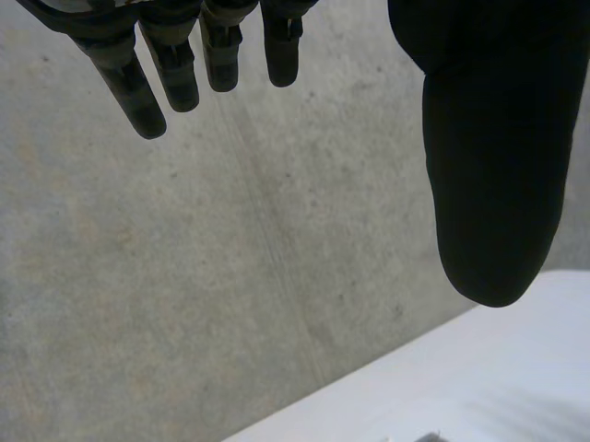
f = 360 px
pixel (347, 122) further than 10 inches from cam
yes
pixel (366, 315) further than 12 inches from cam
yes
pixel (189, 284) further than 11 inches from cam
yes
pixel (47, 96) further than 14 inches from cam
yes
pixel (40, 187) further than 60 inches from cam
no
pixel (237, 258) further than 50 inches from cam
no
